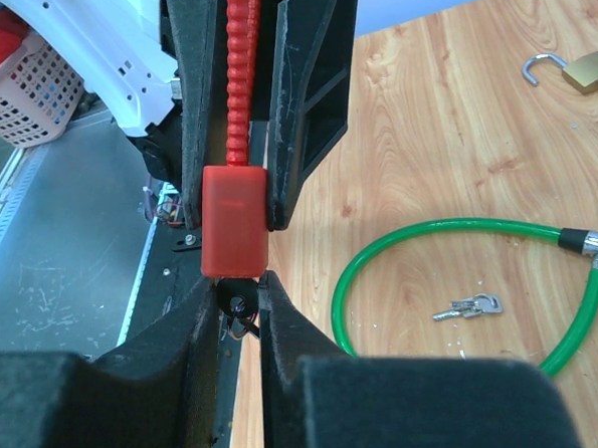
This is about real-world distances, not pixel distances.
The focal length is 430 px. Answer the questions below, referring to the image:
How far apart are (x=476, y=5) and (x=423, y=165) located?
0.302 meters

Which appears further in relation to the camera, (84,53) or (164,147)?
(164,147)

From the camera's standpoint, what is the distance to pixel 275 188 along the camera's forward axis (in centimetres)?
12.3

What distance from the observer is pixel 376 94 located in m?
0.606

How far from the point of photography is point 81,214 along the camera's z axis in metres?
0.680

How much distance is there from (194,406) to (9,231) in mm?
823

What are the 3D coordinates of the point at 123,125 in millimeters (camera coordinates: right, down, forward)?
(-194, -109, 459)

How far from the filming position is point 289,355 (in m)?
0.077

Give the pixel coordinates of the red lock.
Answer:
(233, 222)

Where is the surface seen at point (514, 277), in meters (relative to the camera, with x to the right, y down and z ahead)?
(0.191, 0.048, 0.403)

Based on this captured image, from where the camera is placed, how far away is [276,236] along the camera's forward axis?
522 mm

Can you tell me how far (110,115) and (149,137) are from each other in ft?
1.494

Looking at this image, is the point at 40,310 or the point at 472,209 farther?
the point at 40,310

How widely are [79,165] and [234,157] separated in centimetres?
76.7

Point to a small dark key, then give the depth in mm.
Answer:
(241, 307), 128 mm

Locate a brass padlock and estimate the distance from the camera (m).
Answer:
(594,70), 0.487 m

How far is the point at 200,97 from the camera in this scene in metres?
0.129

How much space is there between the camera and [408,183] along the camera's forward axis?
1.645 feet

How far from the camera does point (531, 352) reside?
36.4 cm

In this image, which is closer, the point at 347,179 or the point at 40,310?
the point at 347,179
